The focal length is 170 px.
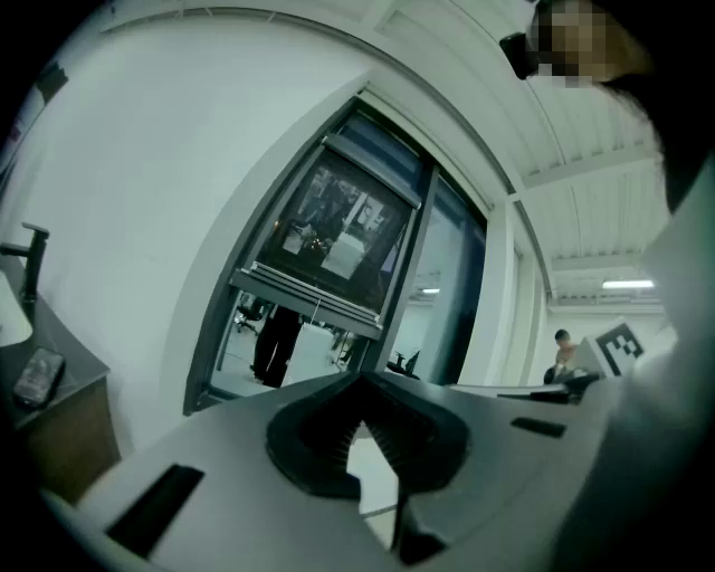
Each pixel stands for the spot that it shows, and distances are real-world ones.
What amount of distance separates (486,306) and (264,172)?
1.594m

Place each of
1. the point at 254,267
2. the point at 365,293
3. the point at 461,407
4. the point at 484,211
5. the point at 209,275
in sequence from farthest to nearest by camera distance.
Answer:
the point at 484,211, the point at 365,293, the point at 254,267, the point at 209,275, the point at 461,407

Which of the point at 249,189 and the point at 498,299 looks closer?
the point at 249,189

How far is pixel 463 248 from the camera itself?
152.9cm

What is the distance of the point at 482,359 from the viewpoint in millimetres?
1023

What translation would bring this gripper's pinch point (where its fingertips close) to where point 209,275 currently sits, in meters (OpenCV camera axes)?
(-0.477, -0.088, 0.312)

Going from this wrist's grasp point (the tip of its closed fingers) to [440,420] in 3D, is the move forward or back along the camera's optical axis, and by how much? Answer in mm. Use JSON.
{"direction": "back", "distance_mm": 58}

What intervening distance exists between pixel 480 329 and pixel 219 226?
159.8cm

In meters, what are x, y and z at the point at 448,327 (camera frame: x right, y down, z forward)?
(0.797, 0.376, 1.402)

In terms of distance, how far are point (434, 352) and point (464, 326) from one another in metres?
0.457

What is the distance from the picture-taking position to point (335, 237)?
783mm

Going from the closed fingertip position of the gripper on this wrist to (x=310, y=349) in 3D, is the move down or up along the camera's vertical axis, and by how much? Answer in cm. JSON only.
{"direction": "down", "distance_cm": 28.3}

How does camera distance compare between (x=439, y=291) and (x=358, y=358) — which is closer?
(x=358, y=358)

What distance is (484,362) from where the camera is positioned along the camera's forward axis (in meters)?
0.998

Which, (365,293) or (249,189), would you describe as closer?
(249,189)

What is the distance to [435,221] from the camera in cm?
136.8

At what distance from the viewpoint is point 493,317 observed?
107.4 cm

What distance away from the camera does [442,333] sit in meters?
1.371

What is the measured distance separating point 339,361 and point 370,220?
80.4 cm

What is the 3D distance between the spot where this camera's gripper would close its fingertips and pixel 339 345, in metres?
0.863

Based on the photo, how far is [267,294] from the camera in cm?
62.1

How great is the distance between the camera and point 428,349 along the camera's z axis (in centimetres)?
130.3

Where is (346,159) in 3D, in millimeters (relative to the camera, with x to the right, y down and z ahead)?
(-73, -695, 790)

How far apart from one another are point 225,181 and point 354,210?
60.8cm

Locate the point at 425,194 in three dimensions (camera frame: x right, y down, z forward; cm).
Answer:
(43.9, -62.2, 102.1)

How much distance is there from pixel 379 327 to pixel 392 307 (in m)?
0.125

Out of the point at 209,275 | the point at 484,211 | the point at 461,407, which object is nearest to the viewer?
the point at 461,407
